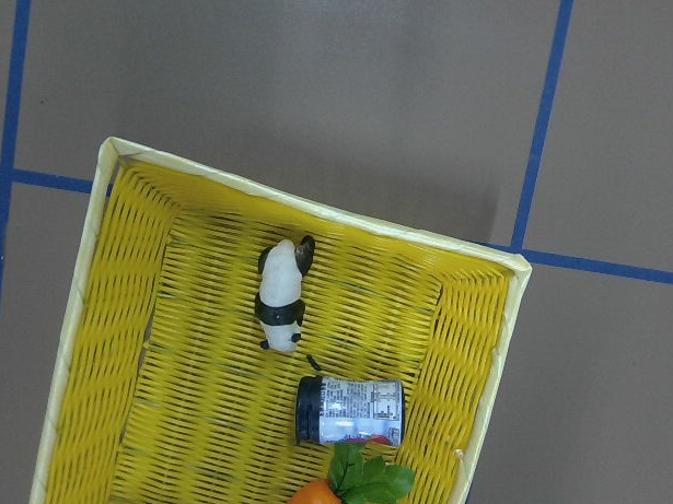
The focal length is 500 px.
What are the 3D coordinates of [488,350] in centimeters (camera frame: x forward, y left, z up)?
(34.6, -10.4, -6.8)

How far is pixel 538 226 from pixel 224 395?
0.284 metres

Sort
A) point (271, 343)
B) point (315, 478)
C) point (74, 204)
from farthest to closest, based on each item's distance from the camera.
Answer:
1. point (315, 478)
2. point (74, 204)
3. point (271, 343)

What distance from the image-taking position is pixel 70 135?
0.376m

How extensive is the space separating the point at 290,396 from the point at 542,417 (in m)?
0.213

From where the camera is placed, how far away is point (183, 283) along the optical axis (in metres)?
0.388

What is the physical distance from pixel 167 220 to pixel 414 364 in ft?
0.724

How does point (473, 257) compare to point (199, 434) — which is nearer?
point (473, 257)

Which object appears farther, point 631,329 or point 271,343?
point 631,329

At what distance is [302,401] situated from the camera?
1.190ft

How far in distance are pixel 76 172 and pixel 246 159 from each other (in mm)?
128

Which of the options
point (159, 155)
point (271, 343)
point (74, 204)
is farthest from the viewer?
point (74, 204)

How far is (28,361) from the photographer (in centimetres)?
39.4

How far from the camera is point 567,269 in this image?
0.412 metres

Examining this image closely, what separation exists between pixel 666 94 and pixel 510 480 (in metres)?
0.342

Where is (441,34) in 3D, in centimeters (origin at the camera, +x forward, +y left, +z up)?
(38.3, -8.0, 16.6)

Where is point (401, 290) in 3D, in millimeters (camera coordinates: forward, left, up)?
(395, -51, -30)

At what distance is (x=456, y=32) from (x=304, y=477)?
0.370 m

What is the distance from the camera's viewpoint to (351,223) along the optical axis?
323 mm

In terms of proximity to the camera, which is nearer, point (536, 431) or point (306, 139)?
point (306, 139)

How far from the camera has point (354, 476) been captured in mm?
384

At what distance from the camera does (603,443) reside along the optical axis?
43.3 cm

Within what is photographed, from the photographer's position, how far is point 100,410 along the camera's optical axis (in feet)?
1.196
